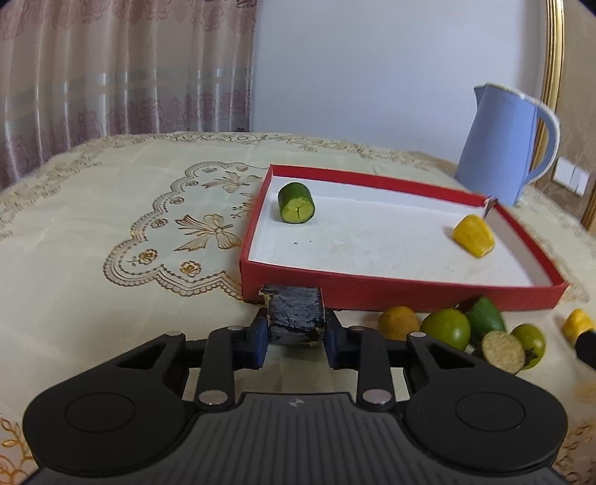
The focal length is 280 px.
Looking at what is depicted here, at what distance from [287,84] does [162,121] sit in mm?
600

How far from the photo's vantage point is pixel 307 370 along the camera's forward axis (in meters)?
0.15

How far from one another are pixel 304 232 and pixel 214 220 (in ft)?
0.30

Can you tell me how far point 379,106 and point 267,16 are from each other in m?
0.68

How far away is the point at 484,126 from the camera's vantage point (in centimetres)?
40.8

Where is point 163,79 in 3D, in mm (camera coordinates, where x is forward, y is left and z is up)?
(759, 463, 584)

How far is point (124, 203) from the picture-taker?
0.28 meters

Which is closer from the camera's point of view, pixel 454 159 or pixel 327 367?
pixel 327 367

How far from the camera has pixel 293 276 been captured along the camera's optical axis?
17.2cm

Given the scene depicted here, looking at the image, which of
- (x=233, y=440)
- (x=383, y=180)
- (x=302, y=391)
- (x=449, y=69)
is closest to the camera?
(x=233, y=440)

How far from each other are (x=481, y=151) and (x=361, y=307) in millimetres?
455

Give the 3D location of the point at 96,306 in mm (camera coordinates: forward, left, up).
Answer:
(159, 144, -42)

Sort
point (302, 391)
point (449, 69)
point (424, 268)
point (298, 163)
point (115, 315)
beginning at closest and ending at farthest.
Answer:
point (302, 391), point (115, 315), point (424, 268), point (298, 163), point (449, 69)

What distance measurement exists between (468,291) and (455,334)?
4.7 centimetres

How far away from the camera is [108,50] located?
528 mm

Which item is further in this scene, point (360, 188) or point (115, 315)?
point (360, 188)

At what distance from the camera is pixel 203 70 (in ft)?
3.10

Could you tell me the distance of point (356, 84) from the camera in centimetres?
102.3

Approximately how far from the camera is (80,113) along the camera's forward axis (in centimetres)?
57.7

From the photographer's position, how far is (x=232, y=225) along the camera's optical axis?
262 mm

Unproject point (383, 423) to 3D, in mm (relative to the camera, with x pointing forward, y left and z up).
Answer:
(51, -19, -39)

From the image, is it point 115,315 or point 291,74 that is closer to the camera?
point 115,315

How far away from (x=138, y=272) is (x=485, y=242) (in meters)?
0.34
